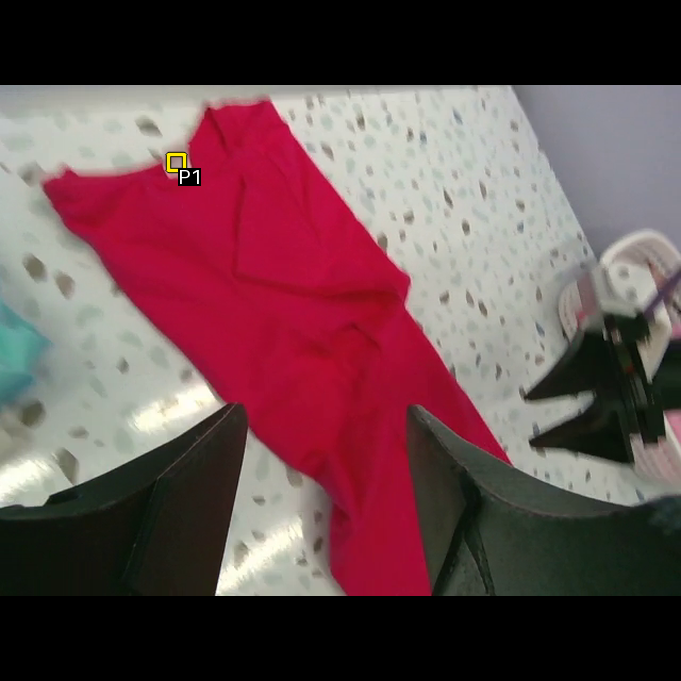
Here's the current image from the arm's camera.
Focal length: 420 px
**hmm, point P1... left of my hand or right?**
Left.

